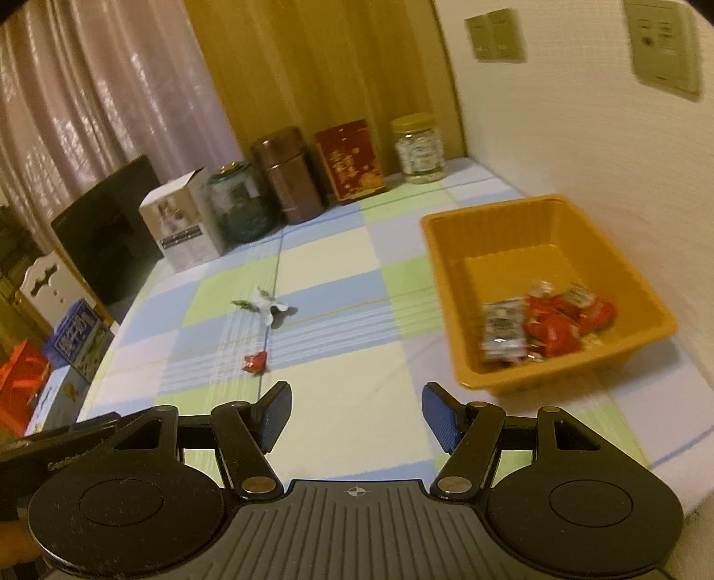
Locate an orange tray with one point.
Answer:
[446,250]

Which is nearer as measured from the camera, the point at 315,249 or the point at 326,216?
the point at 315,249

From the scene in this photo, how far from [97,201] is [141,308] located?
0.422 m

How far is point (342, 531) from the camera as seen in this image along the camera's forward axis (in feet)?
0.152

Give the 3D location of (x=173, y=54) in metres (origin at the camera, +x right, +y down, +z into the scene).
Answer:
(-0.832, -1.170, 1.025)

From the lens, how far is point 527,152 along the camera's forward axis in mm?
455

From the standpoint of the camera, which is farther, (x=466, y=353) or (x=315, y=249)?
(x=315, y=249)

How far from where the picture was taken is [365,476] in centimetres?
25.9

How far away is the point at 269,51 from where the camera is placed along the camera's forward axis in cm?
52.5

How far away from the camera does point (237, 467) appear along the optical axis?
0.063 metres

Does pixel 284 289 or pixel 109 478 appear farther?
pixel 284 289

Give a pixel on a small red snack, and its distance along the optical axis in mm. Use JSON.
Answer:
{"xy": [255, 360], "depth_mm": 393}

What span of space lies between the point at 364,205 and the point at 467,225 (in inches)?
11.36

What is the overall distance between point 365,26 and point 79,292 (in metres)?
1.618

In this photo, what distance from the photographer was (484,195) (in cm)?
55.5

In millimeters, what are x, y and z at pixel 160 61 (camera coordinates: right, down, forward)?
(-900, -1151, 1031)

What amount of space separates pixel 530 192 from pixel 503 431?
0.548 m

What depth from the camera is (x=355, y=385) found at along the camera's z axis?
0.337 meters

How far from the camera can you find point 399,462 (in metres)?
0.261
